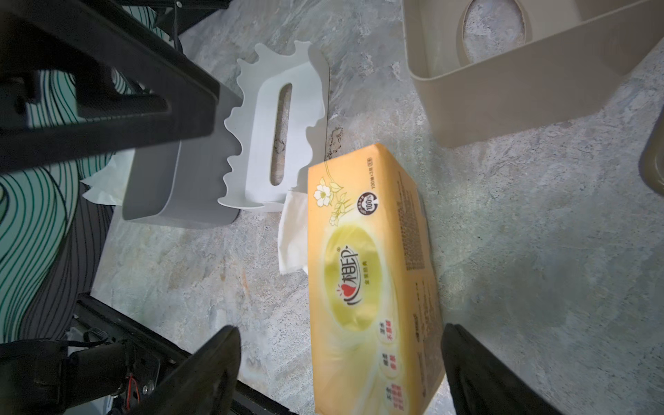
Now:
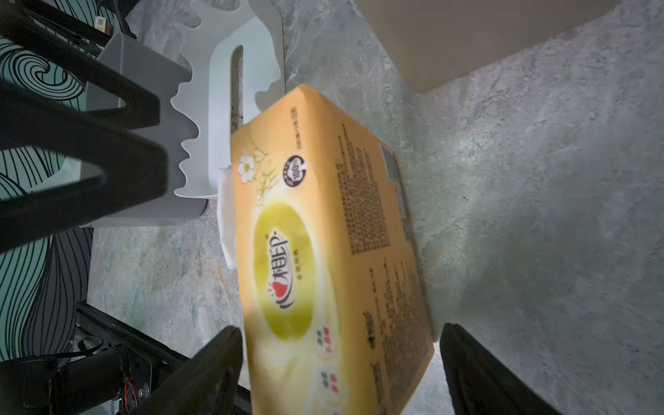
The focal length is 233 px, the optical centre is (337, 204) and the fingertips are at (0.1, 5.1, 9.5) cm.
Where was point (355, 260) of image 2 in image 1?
[408, 274]
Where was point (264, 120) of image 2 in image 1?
[342, 162]
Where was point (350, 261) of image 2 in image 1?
[406, 275]
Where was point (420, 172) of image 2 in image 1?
[442, 212]
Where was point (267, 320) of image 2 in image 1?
[335, 313]
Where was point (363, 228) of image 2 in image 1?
[412, 251]
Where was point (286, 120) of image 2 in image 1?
[363, 166]
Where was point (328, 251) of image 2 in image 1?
[392, 265]
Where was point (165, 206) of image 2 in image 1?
[196, 210]
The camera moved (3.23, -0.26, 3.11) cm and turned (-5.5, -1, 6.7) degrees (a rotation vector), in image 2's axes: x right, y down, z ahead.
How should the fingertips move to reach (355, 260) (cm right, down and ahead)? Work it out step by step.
In image 1: (408, 274)
Lens distortion: small
Corrected for the turn = (408, 274) rotated by (5.5, 1, -6.7) degrees = (417, 242)
Parallax in x = 417 − 355 = 62 px
Pixels from centre = 417 − 337 = 80 px
Depth = (focal length × move right − pixels from centre × move ahead) / parallax = (233 × 3.23 − 80 × 3.11) / 62 = (752.59 − 248.8) / 62 = 503.79 / 62 = 8.1 cm
Right of the camera ≈ 0.6 cm
Down from the camera ≈ 1.8 cm
From the fingertips = (right, down, depth) − fingertips = (0.6, 1.8, 8.1) − (0.1, 5.1, 9.5) = (0.5, -3.3, -1.4) cm
Between the fingers? no
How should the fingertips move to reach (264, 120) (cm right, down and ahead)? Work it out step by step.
In image 1: (342, 162)
Lens distortion: small
Corrected for the turn = (342, 162) rotated by (5.5, 1, -6.7) degrees = (340, 138)
Parallax in x = 340 − 264 = 76 px
Pixels from centre = 340 − 337 = 3 px
Depth = (focal length × move right − pixels from centre × move ahead) / parallax = (233 × 3.23 − 3 × 3.11) / 76 = (752.59 − 9.33) / 76 = 743.26 / 76 = 9.8 cm
Right of the camera ≈ -3.1 cm
Down from the camera ≈ -3.3 cm
From the fingertips = (right, down, depth) − fingertips = (-3.1, -3.3, 9.8) − (0.1, 5.1, 9.5) = (-3.2, -8.4, 0.3) cm
Between the fingers? no
